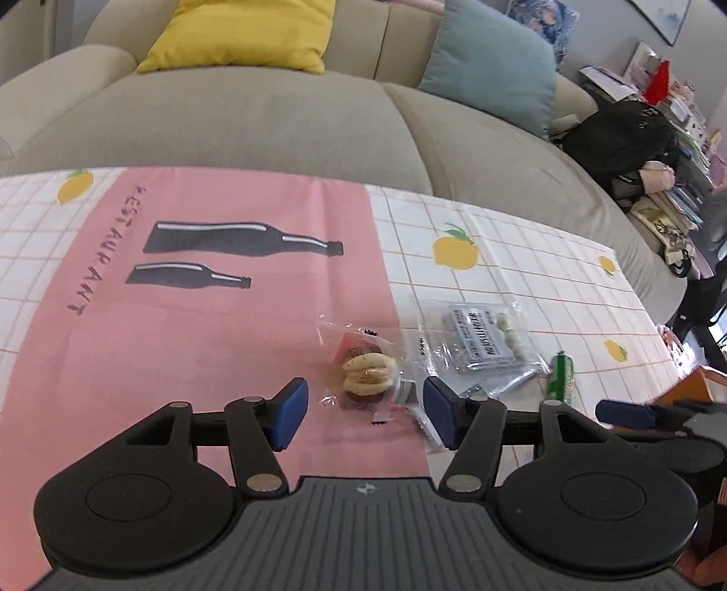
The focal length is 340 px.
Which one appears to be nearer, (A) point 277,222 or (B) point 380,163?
(A) point 277,222

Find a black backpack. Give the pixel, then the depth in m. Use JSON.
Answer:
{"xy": [623, 141], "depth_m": 0.729}

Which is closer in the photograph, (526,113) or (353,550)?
(353,550)

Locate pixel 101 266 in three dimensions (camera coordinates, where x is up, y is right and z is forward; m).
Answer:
(0.030, -0.216, 0.214)

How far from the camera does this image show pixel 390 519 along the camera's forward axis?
0.051 metres

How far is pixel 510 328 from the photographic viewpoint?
0.258 meters

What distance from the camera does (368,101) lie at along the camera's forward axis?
60.7cm

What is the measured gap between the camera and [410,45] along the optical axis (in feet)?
2.644

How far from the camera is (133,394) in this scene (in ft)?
0.545

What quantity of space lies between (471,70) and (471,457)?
103.5 centimetres

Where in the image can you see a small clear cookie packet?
(368, 374)

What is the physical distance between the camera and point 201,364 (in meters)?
0.194

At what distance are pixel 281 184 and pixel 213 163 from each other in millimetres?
98

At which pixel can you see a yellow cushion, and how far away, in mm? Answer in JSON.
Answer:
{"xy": [245, 32], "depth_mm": 548}

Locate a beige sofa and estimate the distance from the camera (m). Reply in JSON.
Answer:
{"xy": [272, 118], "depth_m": 0.442}

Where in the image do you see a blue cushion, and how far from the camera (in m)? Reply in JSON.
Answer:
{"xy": [491, 68], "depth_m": 0.770}

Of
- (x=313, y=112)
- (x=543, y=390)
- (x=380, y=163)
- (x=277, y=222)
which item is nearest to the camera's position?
(x=543, y=390)

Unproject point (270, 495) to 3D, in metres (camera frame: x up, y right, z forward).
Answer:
(-0.038, -0.019, 0.057)

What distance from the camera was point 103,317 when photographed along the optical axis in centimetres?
18.9

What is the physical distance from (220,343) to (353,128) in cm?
42.1

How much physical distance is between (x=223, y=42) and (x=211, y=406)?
76.8 cm

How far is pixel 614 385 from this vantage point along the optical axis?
28.5 cm
